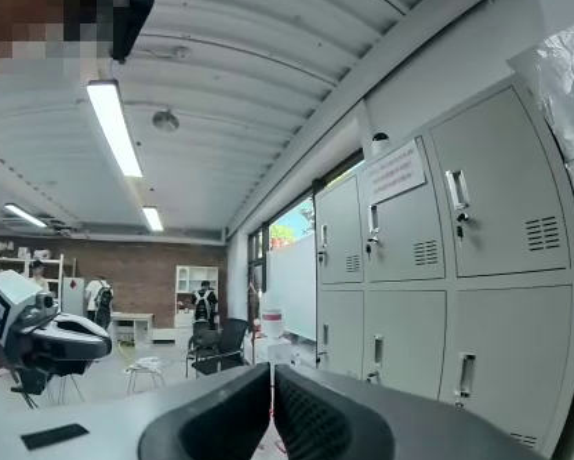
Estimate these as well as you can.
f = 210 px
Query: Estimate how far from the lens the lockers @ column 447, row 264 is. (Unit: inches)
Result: 18.8
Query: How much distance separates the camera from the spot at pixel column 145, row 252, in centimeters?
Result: 444.8
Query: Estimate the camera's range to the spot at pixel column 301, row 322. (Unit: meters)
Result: 2.518
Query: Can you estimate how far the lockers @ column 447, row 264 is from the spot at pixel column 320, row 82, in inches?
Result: 68.5
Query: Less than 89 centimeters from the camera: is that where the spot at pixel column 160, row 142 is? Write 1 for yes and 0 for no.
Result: 0
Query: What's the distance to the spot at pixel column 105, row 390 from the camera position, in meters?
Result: 1.669
